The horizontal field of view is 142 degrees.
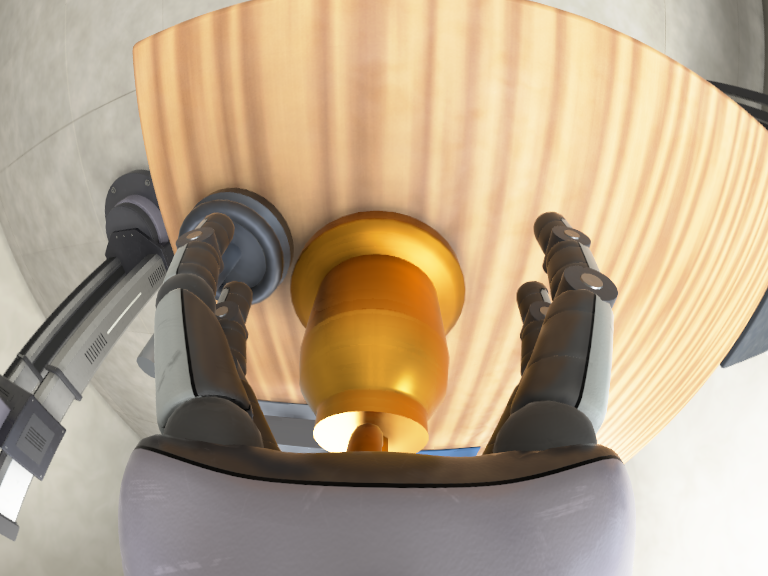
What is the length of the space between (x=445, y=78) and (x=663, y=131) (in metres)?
0.225

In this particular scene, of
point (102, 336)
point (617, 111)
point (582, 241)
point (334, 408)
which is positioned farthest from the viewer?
point (102, 336)

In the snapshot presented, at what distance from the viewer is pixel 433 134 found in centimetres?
21.4

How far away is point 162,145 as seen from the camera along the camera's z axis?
0.687ft

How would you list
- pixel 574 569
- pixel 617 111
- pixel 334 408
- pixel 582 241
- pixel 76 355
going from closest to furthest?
pixel 574 569
pixel 582 241
pixel 334 408
pixel 617 111
pixel 76 355

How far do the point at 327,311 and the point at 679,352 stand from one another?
60.3cm

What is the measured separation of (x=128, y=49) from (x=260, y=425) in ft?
4.504

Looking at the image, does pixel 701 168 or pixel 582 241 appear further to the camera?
pixel 701 168

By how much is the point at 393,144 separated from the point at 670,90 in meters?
0.282

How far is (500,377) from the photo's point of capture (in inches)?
14.90

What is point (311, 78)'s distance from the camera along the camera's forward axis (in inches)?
7.42

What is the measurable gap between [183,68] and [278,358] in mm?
329

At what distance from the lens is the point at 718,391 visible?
99.8cm

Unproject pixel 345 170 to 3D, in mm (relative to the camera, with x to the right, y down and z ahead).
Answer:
(-30, -93, 232)

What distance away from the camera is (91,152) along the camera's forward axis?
2.669ft

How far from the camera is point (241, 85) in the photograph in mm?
188

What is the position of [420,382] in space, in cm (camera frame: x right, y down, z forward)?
(2.1, 5.5, 17.5)

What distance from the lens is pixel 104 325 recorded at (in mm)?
657

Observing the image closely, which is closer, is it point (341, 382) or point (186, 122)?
point (341, 382)

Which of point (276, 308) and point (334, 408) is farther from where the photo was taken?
point (276, 308)

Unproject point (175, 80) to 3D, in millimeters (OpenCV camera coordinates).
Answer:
(-174, -173, 177)

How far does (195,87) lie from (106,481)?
3.661 m

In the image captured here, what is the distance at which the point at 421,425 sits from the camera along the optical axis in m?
0.161
